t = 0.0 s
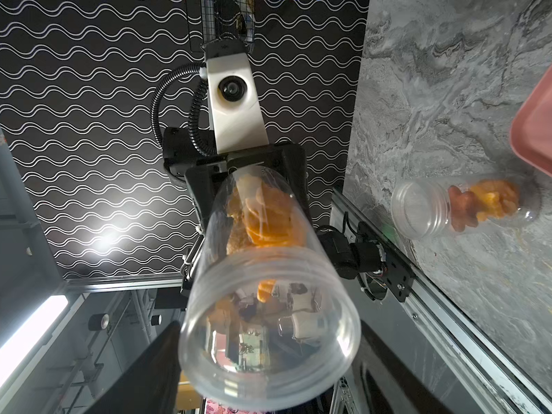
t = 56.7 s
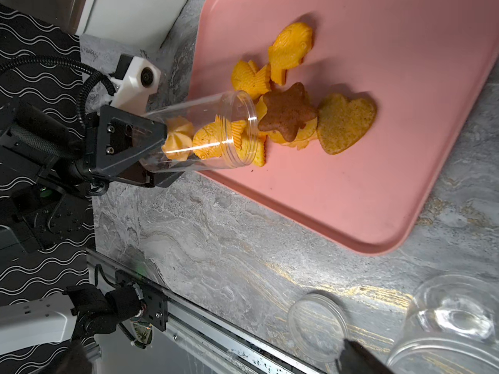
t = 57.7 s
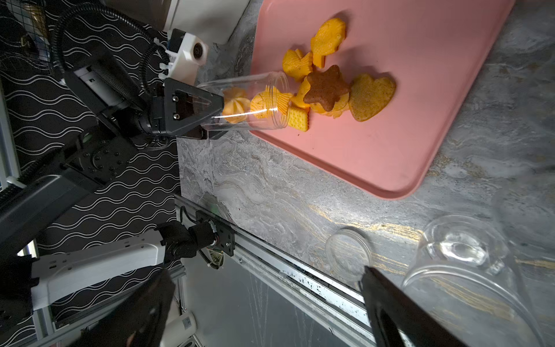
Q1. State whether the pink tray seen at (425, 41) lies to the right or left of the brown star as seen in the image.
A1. right

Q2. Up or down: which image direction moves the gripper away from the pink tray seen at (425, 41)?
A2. down

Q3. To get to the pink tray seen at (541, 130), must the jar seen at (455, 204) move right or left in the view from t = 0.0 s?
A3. right

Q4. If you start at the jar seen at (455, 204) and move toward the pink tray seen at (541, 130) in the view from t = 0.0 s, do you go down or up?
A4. up

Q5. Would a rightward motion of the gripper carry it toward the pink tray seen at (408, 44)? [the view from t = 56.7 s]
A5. yes

